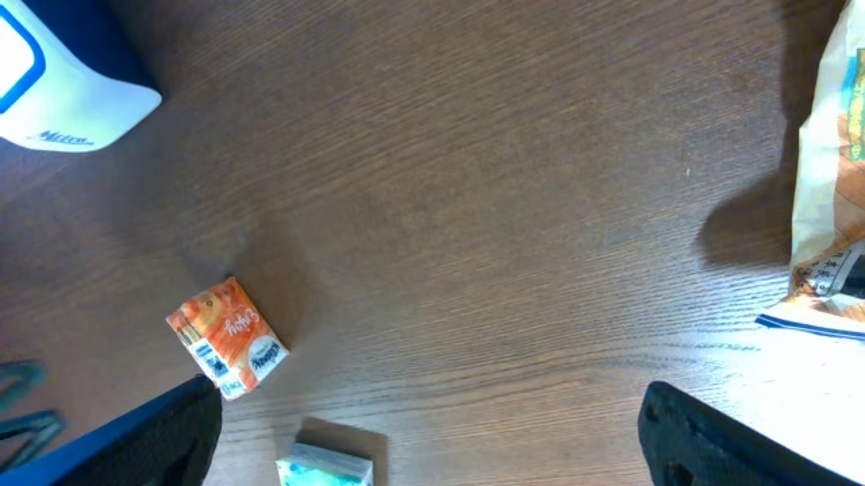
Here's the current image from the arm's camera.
Compute the real length of the small orange sachet. Approximately 74 mm.
How far does the camera sit from the small orange sachet? Somewhere near 303 mm.
